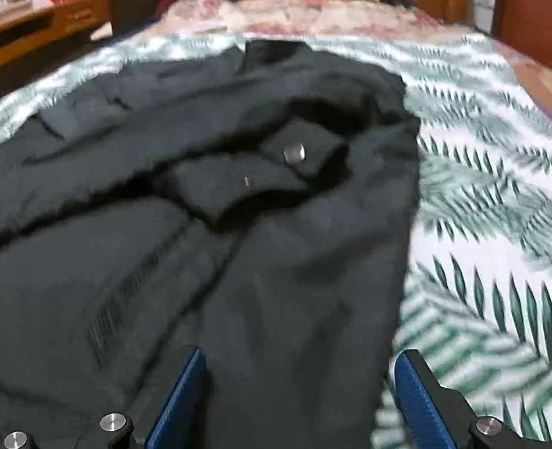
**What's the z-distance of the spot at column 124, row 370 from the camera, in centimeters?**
It's about 12.4 cm away.

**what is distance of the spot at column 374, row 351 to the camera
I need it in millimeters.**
It's 131 mm away.

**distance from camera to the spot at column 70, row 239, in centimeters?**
It's about 19.7 cm away.

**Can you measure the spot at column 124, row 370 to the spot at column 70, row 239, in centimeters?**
They're about 11.1 cm apart.

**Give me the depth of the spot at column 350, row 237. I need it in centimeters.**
18.3 cm from the camera.

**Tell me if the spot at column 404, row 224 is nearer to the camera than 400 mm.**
yes

